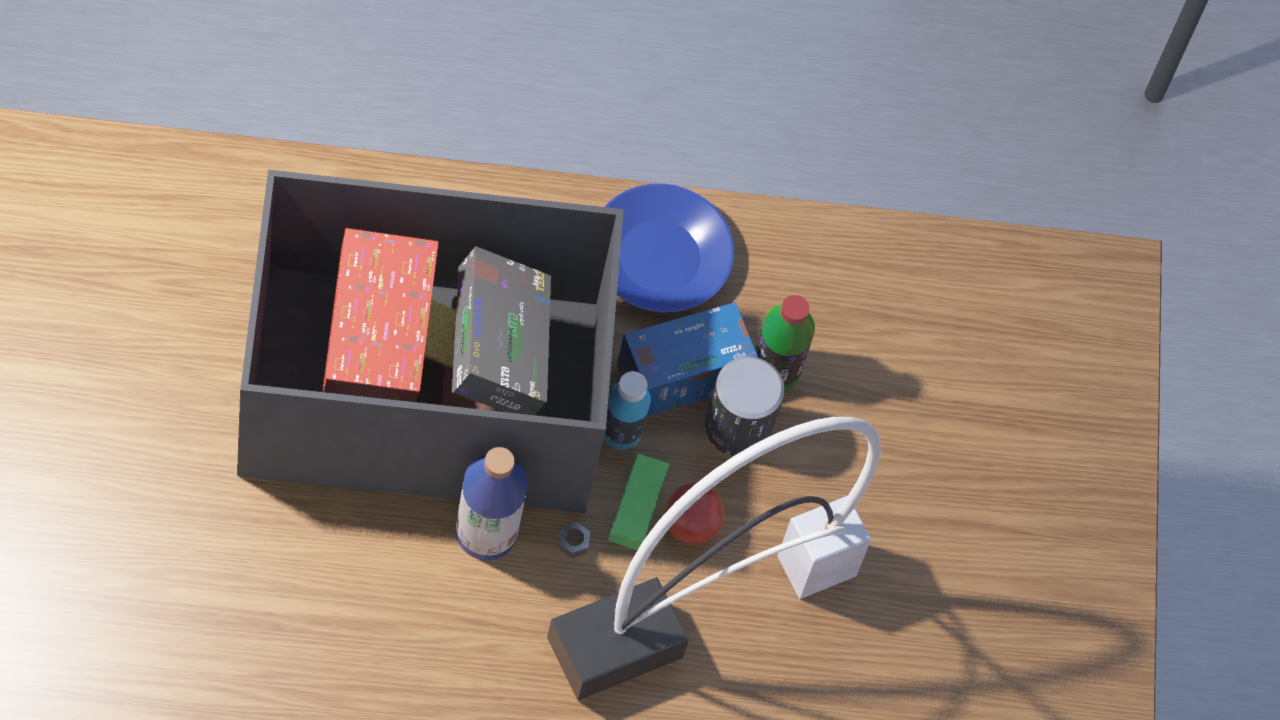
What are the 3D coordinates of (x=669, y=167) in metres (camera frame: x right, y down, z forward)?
(0.041, -0.268, 5.503)

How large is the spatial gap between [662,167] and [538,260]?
1.20 metres

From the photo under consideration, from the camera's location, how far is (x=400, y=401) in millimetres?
4094

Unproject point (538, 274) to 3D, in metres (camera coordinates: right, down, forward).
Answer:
(-0.110, -0.093, 4.283)

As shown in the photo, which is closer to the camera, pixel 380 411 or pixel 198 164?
pixel 380 411

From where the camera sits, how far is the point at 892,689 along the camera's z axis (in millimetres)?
4252

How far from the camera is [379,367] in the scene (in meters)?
4.16

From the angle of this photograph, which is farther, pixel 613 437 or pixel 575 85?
pixel 575 85

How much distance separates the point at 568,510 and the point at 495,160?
1.26 m

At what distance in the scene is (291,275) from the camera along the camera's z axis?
438.5 cm

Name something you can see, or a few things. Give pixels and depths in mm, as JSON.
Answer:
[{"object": "can", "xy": [743, 405], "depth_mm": 4257}, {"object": "bottle", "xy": [787, 338], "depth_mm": 4285}]

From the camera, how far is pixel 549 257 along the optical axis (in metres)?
4.32

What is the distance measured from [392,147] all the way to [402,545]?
130.6 centimetres

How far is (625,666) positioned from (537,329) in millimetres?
373

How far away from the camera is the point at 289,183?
13.792 ft

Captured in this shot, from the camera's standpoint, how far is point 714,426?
14.159 ft

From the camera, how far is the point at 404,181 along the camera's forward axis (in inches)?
175.36

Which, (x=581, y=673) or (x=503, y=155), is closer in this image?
(x=581, y=673)
